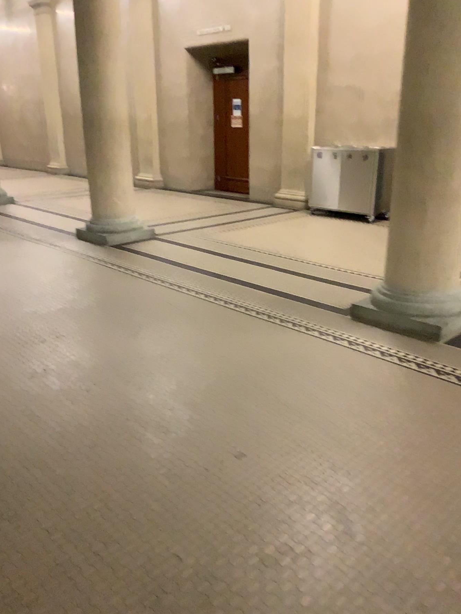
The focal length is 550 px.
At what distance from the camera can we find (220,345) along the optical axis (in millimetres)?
3769

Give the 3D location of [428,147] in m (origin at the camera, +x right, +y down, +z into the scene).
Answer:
(1.30, -1.05, 3.61)

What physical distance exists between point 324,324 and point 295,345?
0.49m

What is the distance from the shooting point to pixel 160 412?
2898 millimetres

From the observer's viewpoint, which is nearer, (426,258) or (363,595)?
(363,595)

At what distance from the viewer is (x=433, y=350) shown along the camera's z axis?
144 inches

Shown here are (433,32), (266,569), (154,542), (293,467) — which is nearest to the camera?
(266,569)

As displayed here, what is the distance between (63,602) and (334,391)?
5.94ft

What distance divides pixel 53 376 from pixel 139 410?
2.37 feet

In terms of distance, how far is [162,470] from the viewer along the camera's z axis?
2.42 metres

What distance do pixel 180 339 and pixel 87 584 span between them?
2.14m

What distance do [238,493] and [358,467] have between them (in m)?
0.56

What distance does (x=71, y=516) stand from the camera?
2.14 m

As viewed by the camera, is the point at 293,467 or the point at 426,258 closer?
the point at 293,467

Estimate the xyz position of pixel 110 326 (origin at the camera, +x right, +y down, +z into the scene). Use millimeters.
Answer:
(-881, 146, 4077)

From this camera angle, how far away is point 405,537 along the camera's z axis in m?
2.01

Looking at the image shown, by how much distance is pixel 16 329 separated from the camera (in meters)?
4.05

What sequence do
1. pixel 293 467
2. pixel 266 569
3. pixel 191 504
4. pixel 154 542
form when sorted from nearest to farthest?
pixel 266 569
pixel 154 542
pixel 191 504
pixel 293 467

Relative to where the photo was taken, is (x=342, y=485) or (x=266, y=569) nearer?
(x=266, y=569)

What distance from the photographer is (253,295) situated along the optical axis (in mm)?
4799

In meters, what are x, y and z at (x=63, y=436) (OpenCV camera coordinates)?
(-0.81, 0.63, 2.69)

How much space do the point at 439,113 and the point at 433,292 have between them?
120 centimetres

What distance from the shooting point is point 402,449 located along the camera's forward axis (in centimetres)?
255
